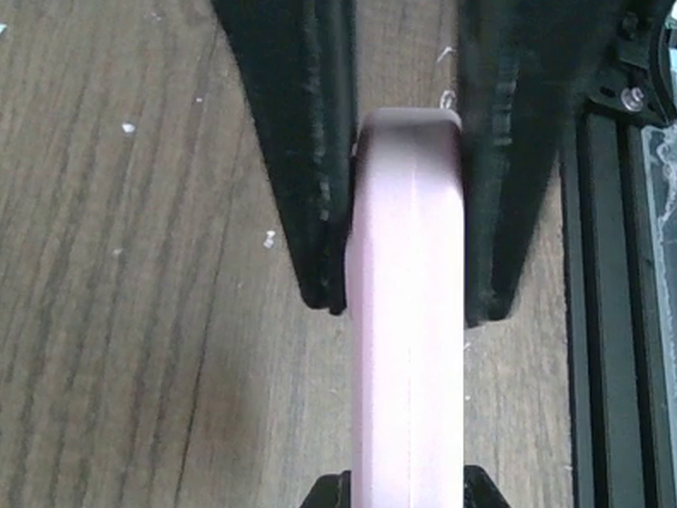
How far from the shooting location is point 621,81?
39.8cm

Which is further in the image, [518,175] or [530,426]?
[530,426]

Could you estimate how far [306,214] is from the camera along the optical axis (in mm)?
75

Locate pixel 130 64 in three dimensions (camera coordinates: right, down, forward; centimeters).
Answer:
(-9.4, -8.6, 31.4)

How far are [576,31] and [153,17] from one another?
30.2cm

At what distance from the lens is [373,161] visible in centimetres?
7.3

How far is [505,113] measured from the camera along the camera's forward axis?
6.5cm

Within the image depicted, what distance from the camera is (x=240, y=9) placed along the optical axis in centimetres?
6.2

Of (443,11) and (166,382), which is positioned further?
(443,11)

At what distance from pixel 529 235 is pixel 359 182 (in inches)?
0.78

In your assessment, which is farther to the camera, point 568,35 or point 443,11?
point 443,11

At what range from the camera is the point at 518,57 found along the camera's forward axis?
6.1 centimetres

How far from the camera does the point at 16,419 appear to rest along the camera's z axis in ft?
0.82

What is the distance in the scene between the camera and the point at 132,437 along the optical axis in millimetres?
259

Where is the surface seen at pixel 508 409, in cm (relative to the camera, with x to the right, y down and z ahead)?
(8.0, 7.3, 30.9)

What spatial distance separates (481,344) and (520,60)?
0.877 ft

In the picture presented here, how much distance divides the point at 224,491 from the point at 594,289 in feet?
0.69

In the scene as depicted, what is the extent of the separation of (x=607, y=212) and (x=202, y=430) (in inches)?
9.72

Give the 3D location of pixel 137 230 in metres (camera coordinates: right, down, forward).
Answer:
(-0.083, -0.010, 0.288)

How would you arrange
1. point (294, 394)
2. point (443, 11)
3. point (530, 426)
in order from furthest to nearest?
point (443, 11)
point (530, 426)
point (294, 394)

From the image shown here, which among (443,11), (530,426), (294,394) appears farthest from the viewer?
(443,11)

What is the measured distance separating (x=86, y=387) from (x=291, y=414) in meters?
0.08

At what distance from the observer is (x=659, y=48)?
0.41 metres
